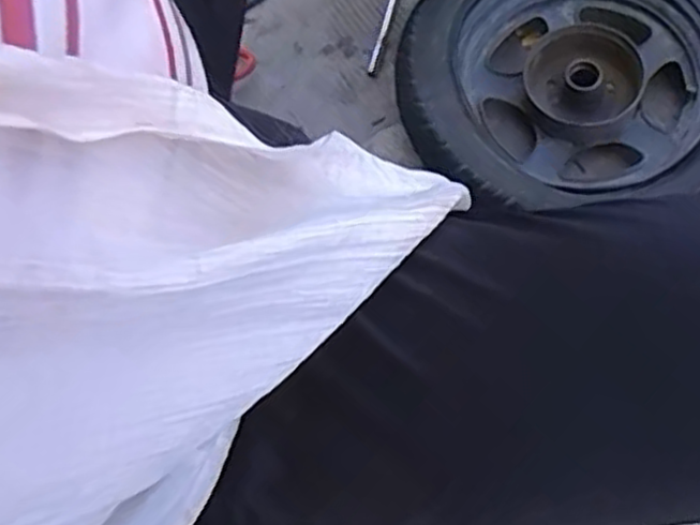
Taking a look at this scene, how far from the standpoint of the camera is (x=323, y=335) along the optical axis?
0.311m

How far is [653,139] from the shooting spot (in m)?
0.752

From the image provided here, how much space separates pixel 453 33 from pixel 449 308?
21.31 inches

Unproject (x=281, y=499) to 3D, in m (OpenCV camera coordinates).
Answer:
(-0.027, 0.106, 0.364)

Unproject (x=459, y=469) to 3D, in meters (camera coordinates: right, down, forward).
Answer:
(0.044, 0.079, 0.300)

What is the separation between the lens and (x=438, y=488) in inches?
12.12

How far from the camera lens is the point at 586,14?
0.809 metres

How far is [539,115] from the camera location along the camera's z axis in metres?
0.789

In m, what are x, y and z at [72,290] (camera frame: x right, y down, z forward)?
(-0.065, 0.007, 0.205)

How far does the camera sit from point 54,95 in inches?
7.82

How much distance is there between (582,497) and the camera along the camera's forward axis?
0.924 ft

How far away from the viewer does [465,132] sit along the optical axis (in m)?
0.720

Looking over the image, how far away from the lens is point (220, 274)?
24.6 cm
